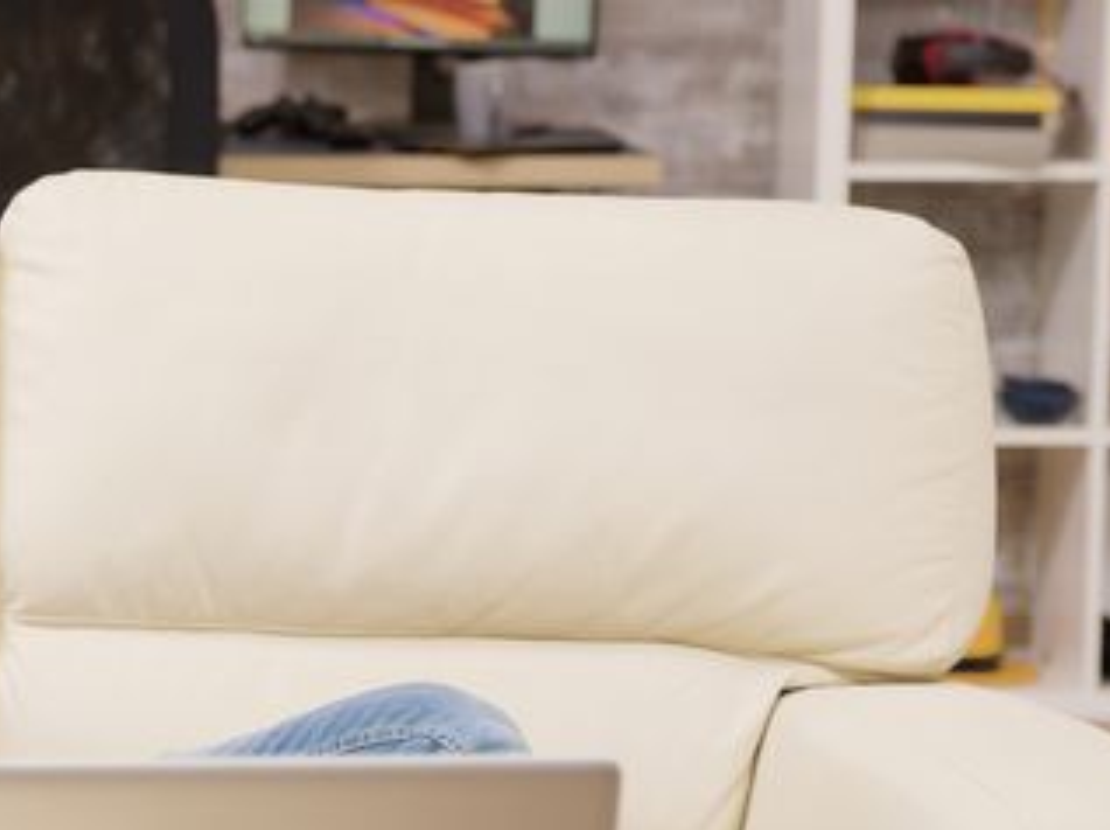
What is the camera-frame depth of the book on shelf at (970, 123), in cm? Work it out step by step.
Edge pixels: (852, 122), (1061, 122)
True size parallel to the image plane ≈ 27.9 cm
Apparent size = 1061 - 852 = 209 px
Focal length ≈ 5160 px
Depth = focal length · true size / apparent size = 5160 · 27.9 / 209 = 688.8 cm
